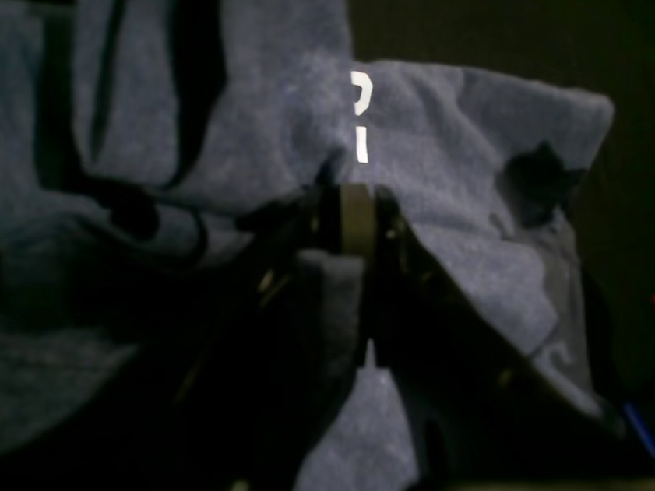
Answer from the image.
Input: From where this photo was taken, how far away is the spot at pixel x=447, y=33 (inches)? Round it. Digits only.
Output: 10
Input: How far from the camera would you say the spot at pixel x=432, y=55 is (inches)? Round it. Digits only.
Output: 9
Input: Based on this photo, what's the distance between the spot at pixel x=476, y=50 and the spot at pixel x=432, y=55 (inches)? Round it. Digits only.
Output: 2
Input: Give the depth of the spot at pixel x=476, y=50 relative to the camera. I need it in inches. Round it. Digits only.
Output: 10
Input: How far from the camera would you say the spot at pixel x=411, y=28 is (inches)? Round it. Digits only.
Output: 9
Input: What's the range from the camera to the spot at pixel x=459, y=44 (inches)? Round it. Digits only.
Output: 10
